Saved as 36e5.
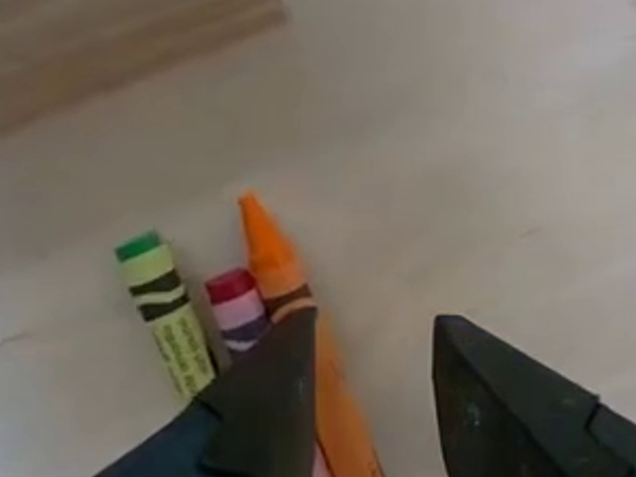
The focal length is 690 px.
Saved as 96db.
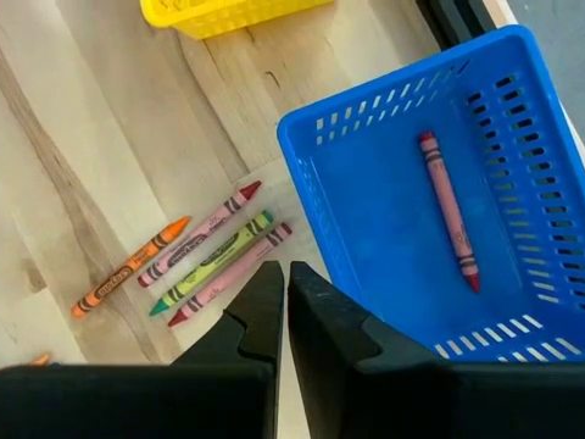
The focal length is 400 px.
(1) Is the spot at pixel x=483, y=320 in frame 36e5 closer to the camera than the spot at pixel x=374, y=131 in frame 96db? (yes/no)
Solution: yes
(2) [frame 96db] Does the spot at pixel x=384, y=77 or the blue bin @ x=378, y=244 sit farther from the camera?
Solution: blue bin @ x=378, y=244
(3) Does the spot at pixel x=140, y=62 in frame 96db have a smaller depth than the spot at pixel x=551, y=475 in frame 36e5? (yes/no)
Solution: no
